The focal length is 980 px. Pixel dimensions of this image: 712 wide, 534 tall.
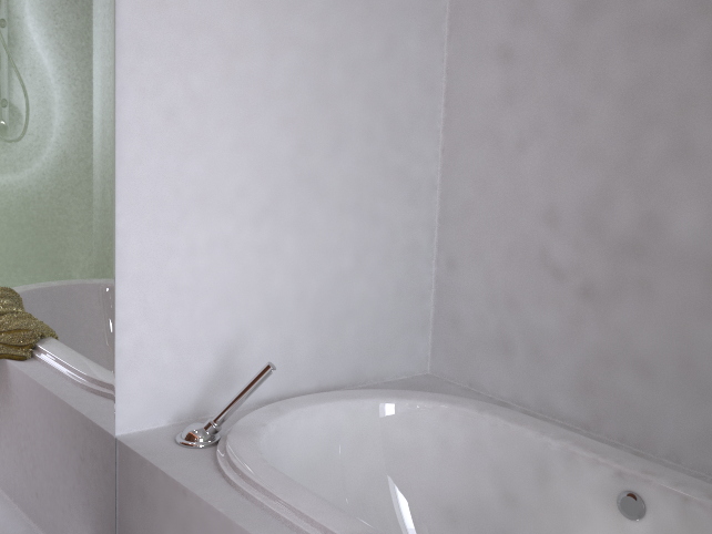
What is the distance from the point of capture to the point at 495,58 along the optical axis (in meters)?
2.72

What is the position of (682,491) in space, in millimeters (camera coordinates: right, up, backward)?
(697, -480, -2162)

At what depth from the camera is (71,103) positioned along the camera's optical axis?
84.9 inches

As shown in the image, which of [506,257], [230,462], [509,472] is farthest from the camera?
[506,257]

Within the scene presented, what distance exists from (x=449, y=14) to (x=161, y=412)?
1385mm

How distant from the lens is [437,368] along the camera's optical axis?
3011mm

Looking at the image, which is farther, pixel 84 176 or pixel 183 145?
pixel 183 145

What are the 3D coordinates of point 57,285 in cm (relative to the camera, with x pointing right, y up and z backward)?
(-68, -4, -221)

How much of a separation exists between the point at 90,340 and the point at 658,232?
4.48ft

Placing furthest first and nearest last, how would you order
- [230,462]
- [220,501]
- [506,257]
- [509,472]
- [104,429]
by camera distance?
[506,257]
[509,472]
[104,429]
[230,462]
[220,501]

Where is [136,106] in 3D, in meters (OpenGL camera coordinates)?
(-0.52, 0.38, -2.28)

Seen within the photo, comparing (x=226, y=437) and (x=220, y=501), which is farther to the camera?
(x=226, y=437)

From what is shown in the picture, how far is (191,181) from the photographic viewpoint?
2406mm

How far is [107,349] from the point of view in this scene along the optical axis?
2.32m

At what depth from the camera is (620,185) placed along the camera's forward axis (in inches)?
96.1

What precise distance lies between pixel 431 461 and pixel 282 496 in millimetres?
744

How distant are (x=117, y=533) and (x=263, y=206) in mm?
898

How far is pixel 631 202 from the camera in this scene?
95.3 inches

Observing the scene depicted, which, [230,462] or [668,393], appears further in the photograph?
[668,393]

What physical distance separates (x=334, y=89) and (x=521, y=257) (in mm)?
685

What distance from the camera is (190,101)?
2.37 metres

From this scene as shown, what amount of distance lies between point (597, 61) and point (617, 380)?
2.61 ft

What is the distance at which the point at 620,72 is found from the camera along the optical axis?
2.41m
